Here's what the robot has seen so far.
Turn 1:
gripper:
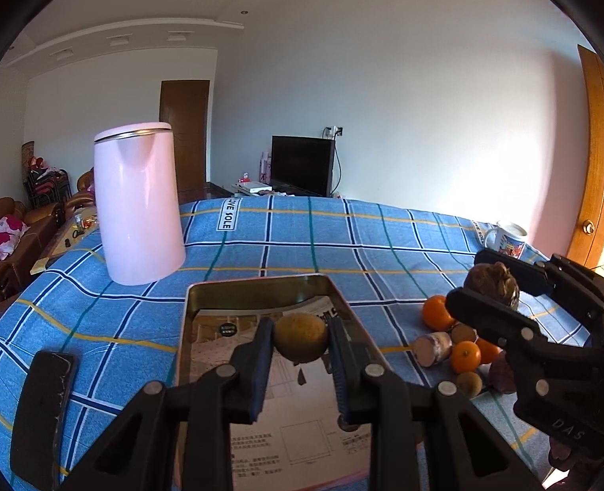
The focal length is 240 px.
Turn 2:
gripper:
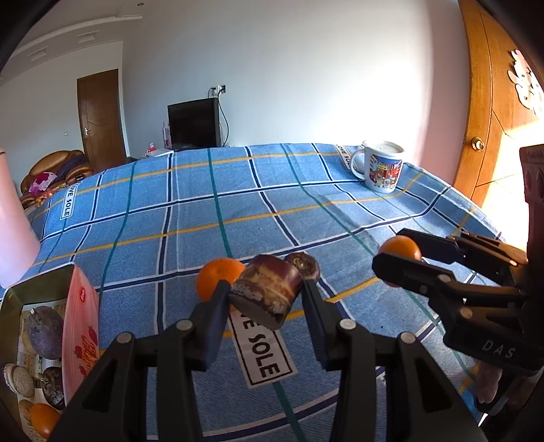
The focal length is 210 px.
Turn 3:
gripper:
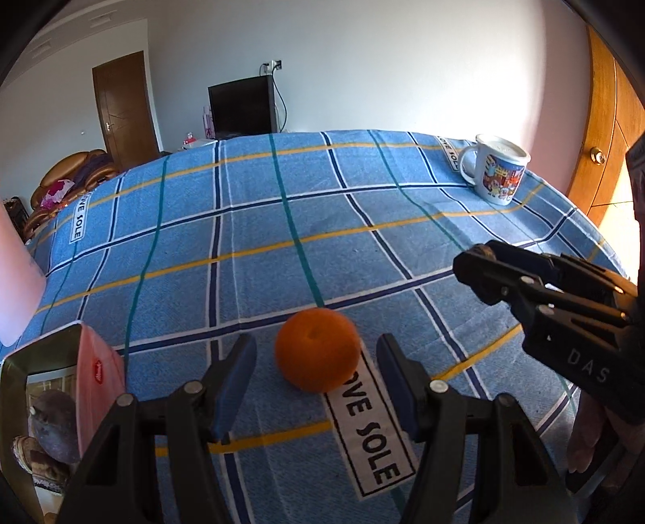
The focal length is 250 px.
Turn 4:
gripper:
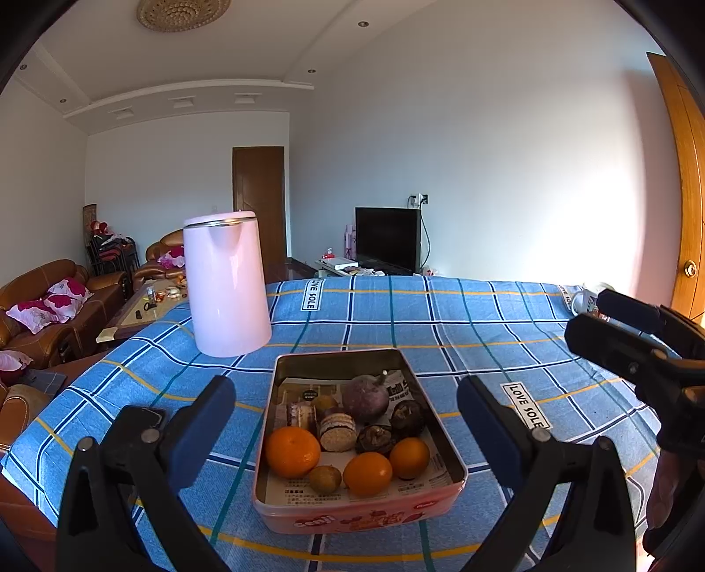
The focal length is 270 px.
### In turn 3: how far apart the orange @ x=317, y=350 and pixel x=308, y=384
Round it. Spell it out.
Two centimetres.

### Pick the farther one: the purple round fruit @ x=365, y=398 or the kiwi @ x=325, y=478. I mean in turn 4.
The purple round fruit.

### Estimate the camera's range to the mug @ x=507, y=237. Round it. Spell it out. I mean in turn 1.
Forty-two centimetres.

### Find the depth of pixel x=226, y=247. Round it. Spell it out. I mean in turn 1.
Forty centimetres.

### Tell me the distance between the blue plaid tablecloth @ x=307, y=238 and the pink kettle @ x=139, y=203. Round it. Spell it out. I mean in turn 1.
Twenty-eight centimetres.

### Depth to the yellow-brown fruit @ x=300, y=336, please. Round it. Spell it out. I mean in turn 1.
Ten centimetres.

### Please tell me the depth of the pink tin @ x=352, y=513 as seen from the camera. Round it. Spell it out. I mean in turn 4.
Thirteen centimetres.

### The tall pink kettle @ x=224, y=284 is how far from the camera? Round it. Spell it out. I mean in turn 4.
Thirty-six centimetres.

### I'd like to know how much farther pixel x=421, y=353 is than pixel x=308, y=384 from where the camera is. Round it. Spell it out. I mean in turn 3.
Three centimetres.

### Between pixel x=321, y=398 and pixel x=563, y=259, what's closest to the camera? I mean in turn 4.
Pixel x=321, y=398.

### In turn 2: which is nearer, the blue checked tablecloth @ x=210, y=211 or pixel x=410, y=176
The blue checked tablecloth @ x=210, y=211.

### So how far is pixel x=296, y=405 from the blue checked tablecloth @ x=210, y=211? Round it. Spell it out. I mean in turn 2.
Twenty-seven centimetres.

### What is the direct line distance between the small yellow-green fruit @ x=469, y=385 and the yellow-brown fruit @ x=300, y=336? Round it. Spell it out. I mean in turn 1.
Eighteen centimetres.

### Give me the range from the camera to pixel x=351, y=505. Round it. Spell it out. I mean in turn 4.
Thirteen centimetres.

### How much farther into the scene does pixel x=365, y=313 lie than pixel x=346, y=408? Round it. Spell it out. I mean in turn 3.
Five centimetres.

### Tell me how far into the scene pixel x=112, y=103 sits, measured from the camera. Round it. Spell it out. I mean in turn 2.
Two hundred fifty-eight centimetres.

